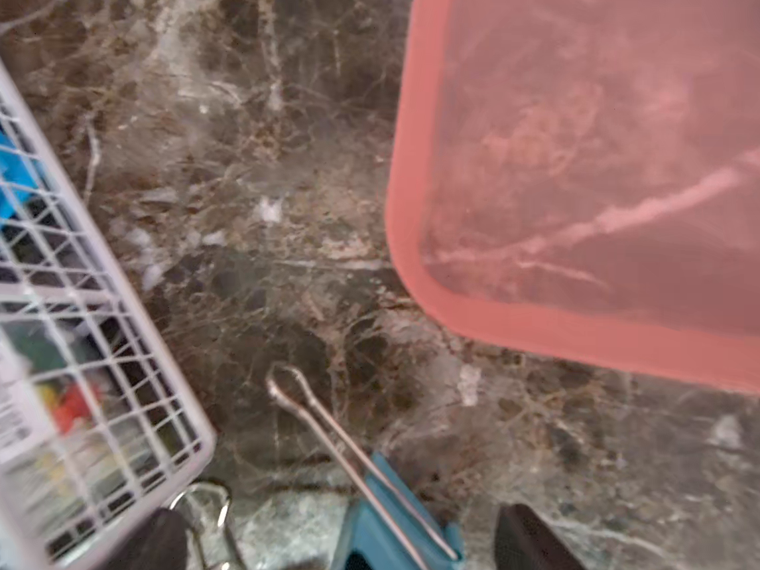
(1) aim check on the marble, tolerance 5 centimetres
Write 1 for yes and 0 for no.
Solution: 0
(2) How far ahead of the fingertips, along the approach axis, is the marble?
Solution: 10.2 centimetres
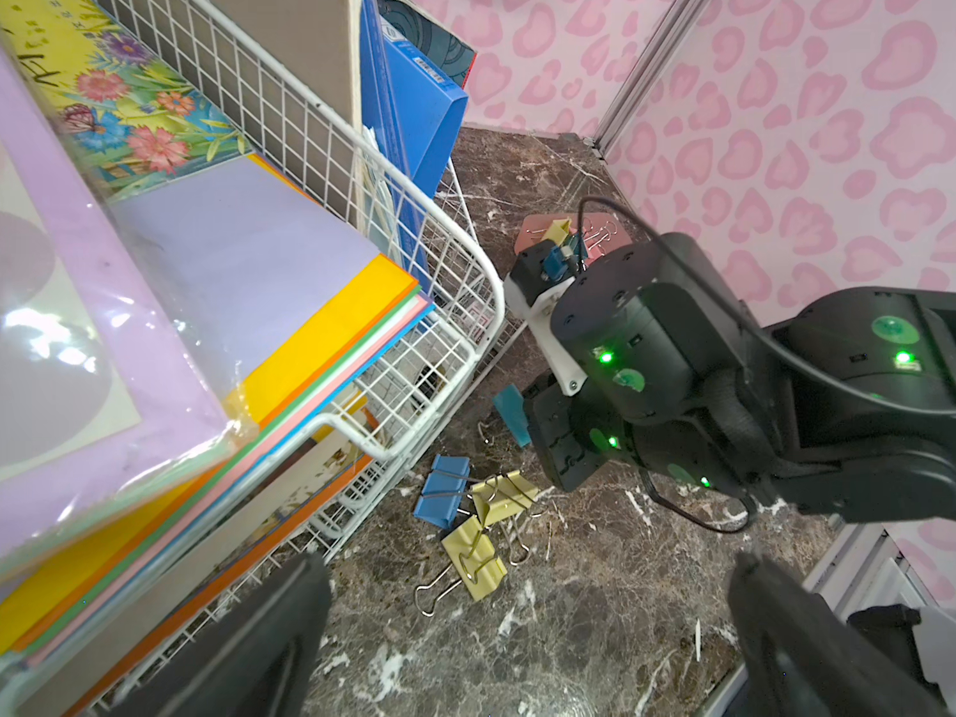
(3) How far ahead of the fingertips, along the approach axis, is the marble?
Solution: 14.5 centimetres
